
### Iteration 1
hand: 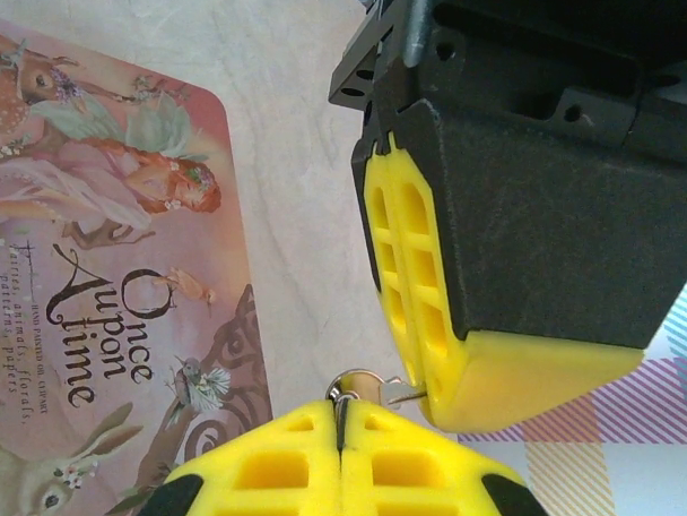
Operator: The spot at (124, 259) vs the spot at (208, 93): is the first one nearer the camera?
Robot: yep
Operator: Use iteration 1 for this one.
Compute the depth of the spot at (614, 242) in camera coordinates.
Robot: About 2.9 inches from the camera.
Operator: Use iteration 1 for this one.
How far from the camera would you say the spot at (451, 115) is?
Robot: Approximately 2.6 inches.

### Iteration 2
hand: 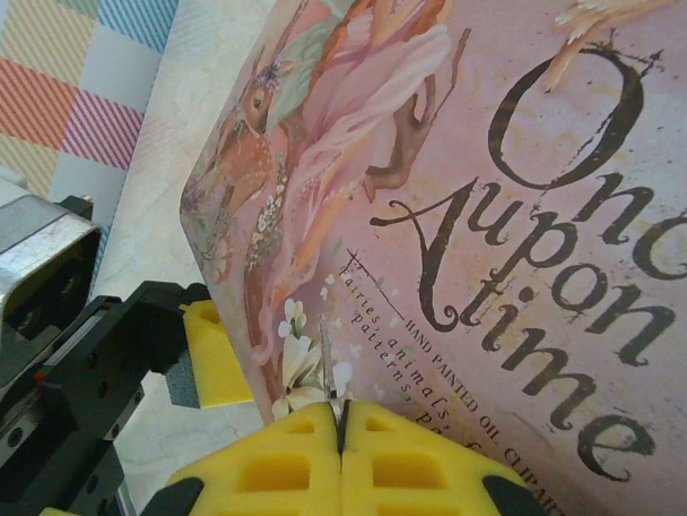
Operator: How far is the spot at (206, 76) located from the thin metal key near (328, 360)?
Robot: About 16.3 inches, straight-line.
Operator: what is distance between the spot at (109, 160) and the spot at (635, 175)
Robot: ~27.2 inches
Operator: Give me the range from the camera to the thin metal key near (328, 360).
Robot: That's 4.6 inches.

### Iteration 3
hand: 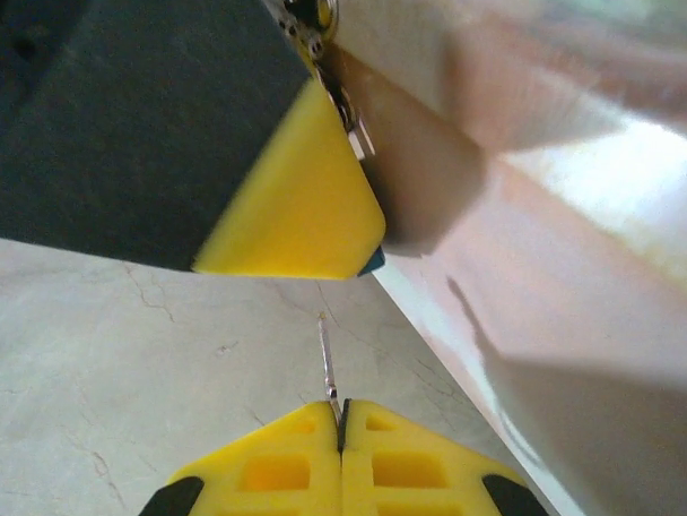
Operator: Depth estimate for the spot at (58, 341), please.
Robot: The depth is 9.3 inches.
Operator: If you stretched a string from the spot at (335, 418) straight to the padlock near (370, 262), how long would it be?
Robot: Close to 1.4 inches.
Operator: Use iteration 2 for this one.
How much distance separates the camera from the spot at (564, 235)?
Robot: About 3.1 inches.

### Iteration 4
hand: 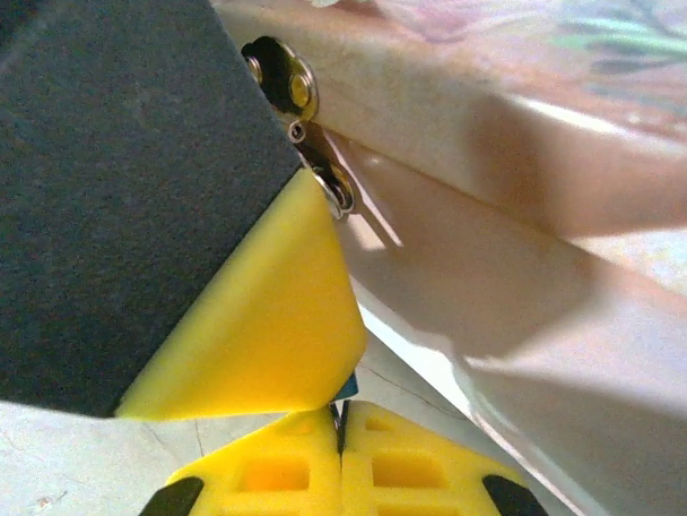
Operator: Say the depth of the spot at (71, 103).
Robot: Depth: 1.6 inches.
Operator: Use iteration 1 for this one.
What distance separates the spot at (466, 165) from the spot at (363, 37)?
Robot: About 2.1 inches apart.
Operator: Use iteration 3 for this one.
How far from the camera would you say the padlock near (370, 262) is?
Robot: 4.0 inches, roughly.
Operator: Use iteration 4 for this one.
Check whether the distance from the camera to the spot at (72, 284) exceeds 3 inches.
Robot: nope
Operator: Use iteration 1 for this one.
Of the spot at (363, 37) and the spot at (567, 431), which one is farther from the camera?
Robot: It would be the spot at (567, 431).
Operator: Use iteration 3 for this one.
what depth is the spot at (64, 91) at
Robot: Depth: 2.4 inches.
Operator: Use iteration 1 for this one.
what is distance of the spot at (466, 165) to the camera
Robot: That's 2.6 inches.
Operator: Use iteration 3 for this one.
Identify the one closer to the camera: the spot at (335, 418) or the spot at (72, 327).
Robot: It looks like the spot at (335, 418) is nearer.
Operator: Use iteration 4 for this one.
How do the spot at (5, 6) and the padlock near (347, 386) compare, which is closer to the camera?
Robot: That would be the spot at (5, 6).
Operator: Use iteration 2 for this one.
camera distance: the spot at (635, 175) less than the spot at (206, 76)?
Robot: yep
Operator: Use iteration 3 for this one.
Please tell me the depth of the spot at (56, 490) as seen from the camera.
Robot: Estimated at 7.4 inches.
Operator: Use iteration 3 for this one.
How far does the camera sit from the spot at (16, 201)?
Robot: It's about 2.4 inches away.
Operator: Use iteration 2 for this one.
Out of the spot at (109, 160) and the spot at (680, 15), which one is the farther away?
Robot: That would be the spot at (109, 160).
